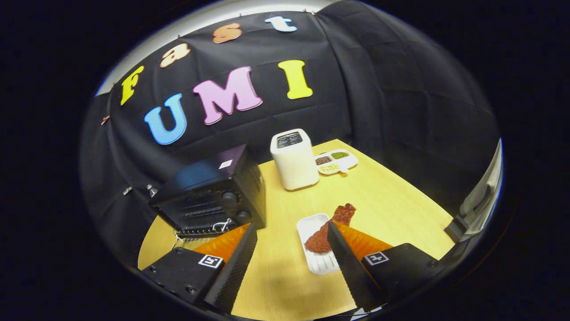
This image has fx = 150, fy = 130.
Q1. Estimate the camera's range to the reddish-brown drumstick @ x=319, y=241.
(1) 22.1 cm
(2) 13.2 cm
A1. (1)

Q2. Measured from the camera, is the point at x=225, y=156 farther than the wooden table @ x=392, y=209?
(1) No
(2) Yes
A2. (2)

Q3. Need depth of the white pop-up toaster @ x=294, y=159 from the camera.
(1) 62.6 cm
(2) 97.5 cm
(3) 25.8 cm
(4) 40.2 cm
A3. (4)

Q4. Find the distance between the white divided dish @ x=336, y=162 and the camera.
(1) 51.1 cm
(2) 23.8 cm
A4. (1)

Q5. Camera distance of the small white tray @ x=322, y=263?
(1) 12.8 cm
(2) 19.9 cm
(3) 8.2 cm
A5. (2)

